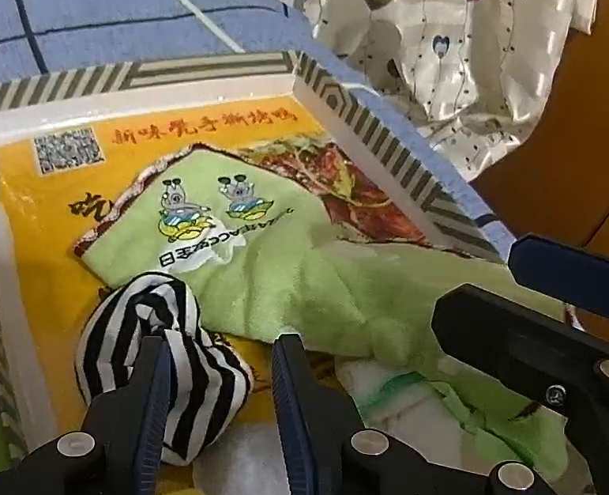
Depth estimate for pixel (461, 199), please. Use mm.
About 316mm
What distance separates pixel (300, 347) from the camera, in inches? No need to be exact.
About 5in
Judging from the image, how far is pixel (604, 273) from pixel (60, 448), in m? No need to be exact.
About 0.16m
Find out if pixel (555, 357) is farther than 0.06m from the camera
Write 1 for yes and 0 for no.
1
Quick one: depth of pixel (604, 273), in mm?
About 138mm
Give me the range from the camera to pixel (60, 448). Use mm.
About 72mm
